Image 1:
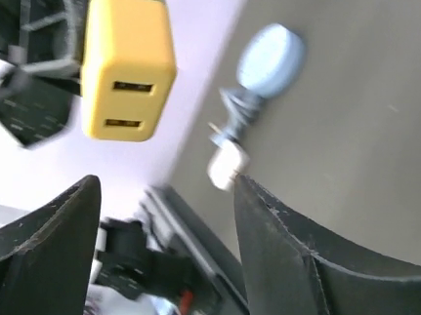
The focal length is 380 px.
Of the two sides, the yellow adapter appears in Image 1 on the left.
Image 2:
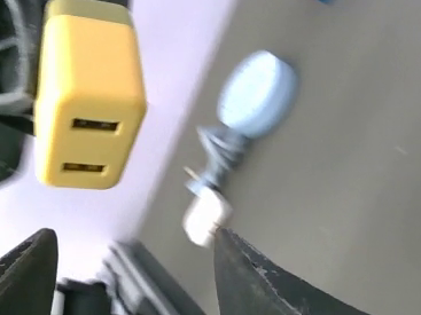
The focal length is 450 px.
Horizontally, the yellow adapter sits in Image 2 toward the left.
